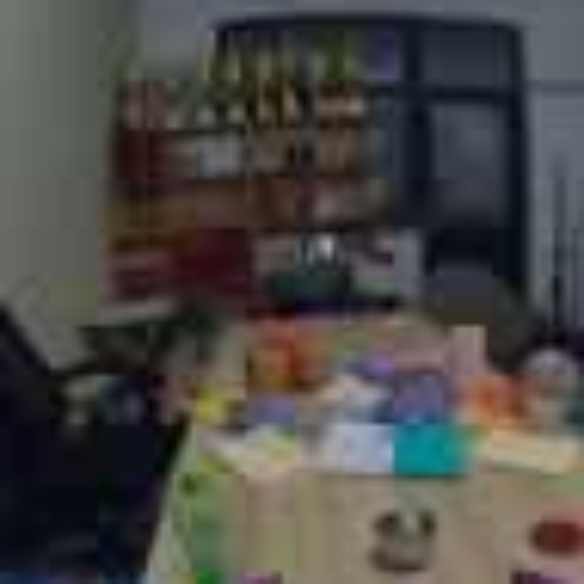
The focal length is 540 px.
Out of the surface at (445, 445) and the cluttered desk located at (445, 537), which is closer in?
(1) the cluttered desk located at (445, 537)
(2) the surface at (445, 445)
(1) the cluttered desk located at (445, 537)

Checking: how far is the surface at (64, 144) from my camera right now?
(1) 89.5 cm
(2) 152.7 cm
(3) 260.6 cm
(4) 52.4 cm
(3) 260.6 cm

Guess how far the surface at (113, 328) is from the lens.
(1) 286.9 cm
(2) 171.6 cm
(1) 286.9 cm

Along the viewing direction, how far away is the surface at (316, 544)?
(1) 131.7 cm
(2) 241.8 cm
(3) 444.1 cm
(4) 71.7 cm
(4) 71.7 cm

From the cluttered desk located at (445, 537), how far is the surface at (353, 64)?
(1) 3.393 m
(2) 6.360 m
(1) 3.393 m

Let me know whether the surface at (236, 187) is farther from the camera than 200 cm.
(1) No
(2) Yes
(2) Yes

